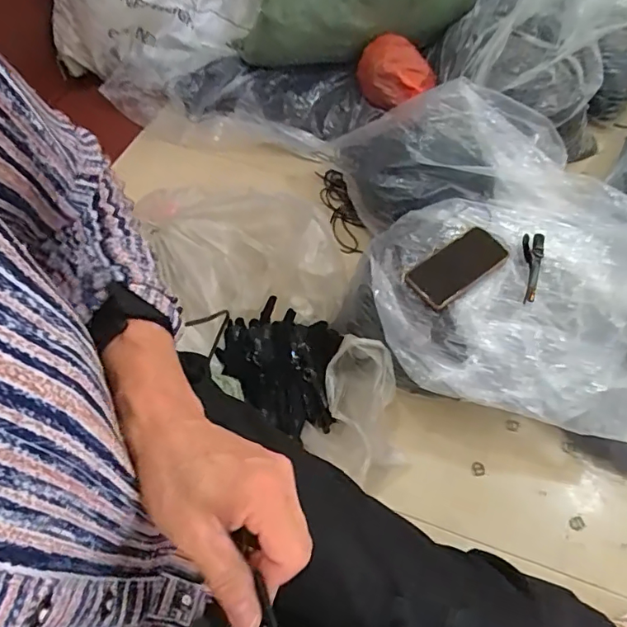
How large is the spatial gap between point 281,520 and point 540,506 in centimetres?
66.5

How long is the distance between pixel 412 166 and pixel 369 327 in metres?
0.317

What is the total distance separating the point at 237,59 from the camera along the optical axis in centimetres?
115.2

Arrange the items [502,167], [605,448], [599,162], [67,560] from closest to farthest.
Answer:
[67,560], [605,448], [502,167], [599,162]

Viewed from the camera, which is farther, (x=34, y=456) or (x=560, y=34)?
(x=560, y=34)

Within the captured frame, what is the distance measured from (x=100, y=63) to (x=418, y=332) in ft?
3.234

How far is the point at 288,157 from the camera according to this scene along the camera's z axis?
111.4 centimetres

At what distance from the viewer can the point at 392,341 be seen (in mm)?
732

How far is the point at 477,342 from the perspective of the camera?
68.8 cm

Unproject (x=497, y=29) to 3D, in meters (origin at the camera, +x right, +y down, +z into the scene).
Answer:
(0.430, -0.660, 1.114)

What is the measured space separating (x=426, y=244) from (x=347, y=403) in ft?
0.912

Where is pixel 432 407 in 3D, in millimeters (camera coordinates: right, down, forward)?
(204, 160, 826)

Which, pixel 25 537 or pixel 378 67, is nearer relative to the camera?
pixel 25 537

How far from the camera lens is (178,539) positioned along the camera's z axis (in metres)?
0.255

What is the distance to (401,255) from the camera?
760mm

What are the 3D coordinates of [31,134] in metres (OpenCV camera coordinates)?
(-0.134, -0.086, 0.245)

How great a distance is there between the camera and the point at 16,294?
0.613 ft

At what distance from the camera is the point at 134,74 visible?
1.146 metres

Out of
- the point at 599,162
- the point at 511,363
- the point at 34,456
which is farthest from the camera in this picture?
the point at 599,162

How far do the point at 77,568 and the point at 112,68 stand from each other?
1200 mm

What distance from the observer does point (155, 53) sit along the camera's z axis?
1152 mm

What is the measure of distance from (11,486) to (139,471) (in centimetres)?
8.6

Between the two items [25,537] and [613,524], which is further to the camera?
[613,524]
